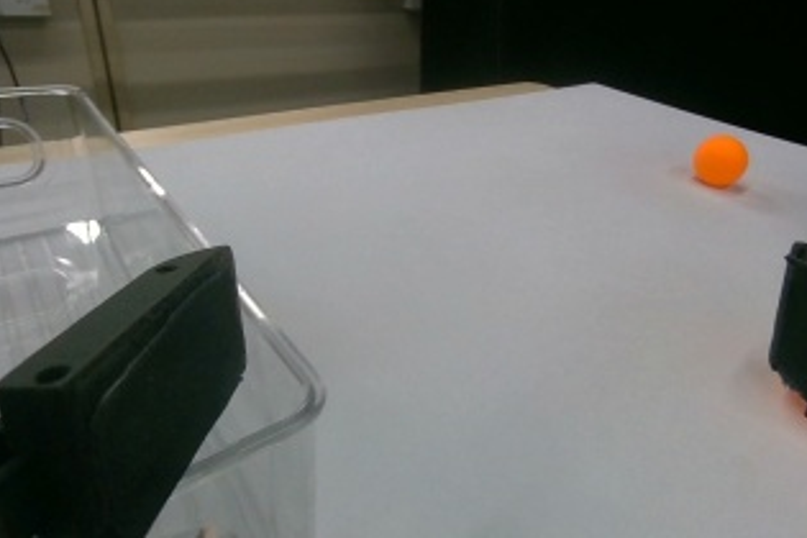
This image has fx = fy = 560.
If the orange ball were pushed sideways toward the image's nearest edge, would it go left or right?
right
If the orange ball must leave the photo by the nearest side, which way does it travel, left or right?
right
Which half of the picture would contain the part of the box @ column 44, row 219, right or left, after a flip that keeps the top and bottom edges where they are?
right
